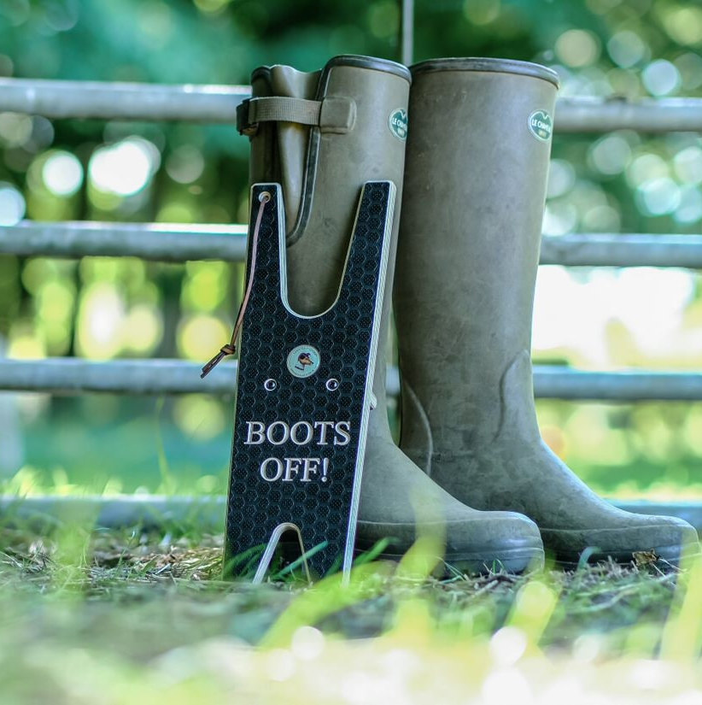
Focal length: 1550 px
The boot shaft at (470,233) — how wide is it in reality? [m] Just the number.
0.12
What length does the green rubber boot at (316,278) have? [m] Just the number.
0.42
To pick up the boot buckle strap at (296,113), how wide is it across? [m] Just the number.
0.02
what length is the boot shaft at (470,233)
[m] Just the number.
0.33
